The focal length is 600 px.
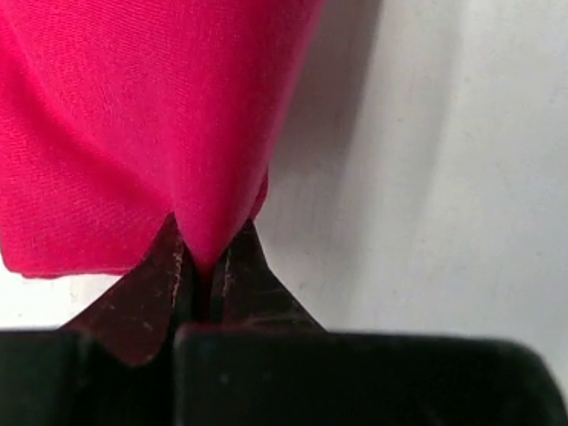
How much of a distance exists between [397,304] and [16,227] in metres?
0.11

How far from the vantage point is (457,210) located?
170 mm

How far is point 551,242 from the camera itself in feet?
0.56

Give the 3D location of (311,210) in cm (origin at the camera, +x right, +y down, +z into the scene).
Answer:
(0.8, -0.1, 18.0)

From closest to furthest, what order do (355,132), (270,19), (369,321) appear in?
(270,19)
(355,132)
(369,321)

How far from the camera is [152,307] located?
0.09m

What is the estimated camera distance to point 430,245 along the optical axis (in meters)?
0.18

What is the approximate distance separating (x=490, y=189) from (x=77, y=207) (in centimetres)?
10.8

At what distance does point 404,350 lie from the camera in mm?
36

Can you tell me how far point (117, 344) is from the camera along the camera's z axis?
0.246ft

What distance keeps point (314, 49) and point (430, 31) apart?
0.03m

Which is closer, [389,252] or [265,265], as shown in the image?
[265,265]

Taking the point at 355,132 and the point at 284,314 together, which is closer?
the point at 284,314

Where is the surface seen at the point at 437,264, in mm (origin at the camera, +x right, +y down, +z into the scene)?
(44, 15, 180)

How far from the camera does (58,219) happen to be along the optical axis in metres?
0.14

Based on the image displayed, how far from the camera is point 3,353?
1.34 inches

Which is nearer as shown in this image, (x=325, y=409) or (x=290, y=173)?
(x=325, y=409)

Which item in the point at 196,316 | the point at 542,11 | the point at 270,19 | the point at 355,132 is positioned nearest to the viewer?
the point at 196,316

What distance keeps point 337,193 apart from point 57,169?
7.8 centimetres

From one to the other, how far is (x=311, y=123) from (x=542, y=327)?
0.293 feet

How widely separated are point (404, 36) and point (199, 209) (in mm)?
72

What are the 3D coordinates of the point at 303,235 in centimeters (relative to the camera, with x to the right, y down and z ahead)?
(0.6, 0.6, 18.5)

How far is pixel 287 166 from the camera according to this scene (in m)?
0.17
